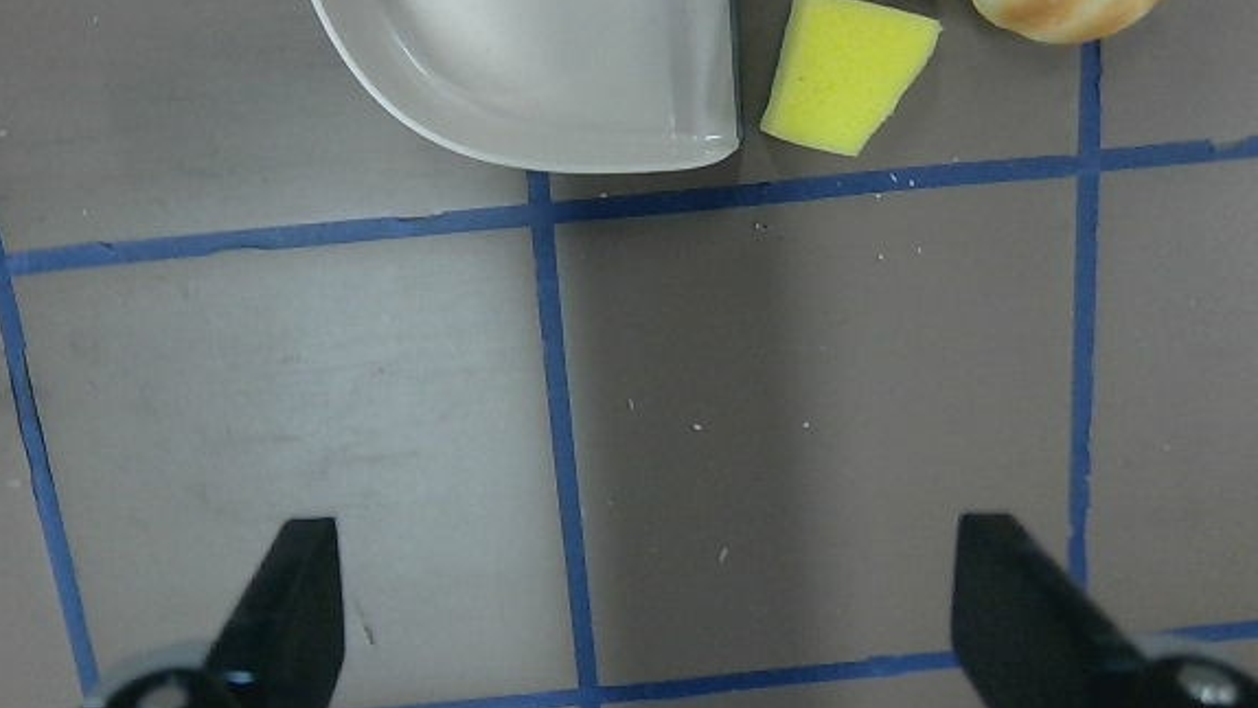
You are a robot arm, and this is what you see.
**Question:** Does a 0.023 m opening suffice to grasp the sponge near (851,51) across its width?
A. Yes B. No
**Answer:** B

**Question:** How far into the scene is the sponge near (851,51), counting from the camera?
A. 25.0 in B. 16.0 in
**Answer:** B

